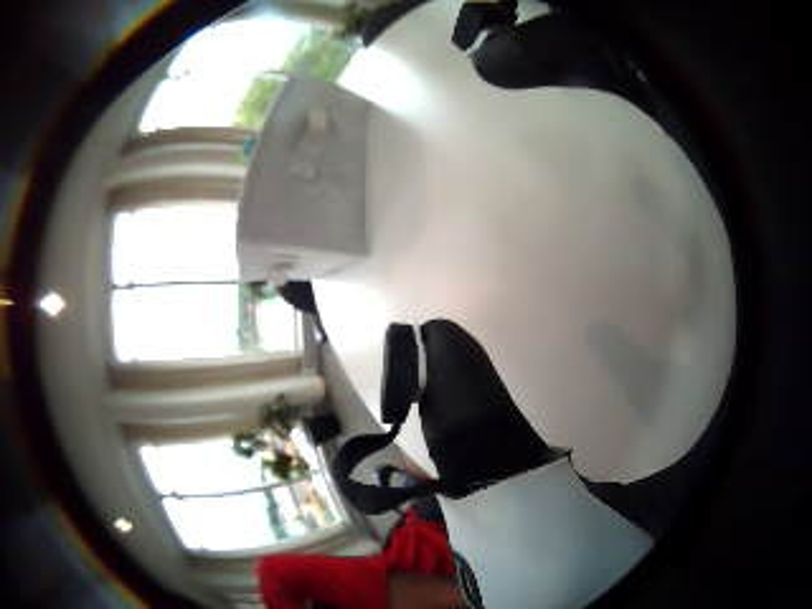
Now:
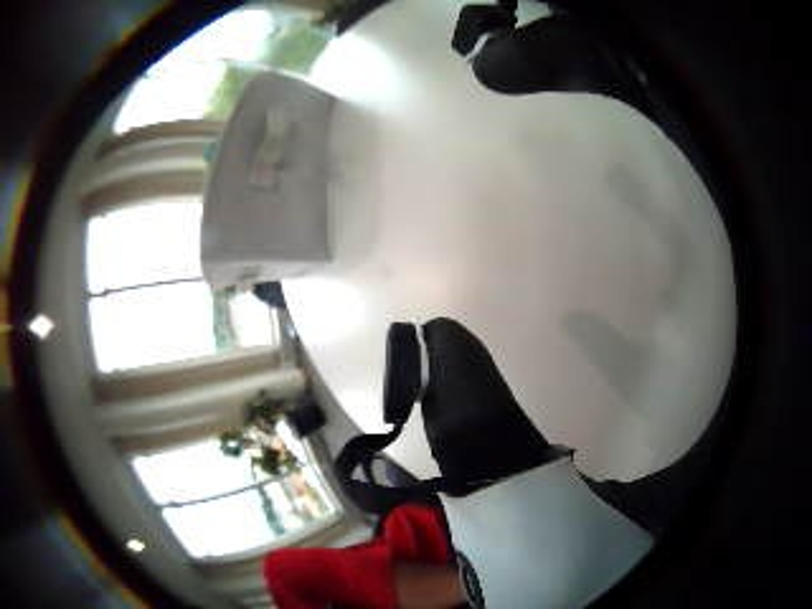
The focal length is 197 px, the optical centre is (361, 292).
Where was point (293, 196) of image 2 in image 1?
[333, 189]
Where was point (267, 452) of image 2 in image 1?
[279, 457]
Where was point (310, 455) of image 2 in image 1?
[323, 463]
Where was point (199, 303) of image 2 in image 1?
[225, 304]
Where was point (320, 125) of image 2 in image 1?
[359, 125]
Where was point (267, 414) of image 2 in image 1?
[284, 419]
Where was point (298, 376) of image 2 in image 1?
[318, 384]
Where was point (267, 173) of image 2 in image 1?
[308, 165]
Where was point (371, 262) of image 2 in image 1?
[415, 253]
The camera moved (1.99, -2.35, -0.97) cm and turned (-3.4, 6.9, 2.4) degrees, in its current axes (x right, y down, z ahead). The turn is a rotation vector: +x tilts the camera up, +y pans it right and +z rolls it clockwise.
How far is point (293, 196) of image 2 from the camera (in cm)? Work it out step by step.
Match in image 1: (333, 189)
Lens distortion: too large to triangulate
Estimated depth ≈ 24.7 cm
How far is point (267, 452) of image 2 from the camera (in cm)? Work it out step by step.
Match in image 1: (279, 457)
Lens distortion: too large to triangulate
Estimated depth ≈ 159.9 cm
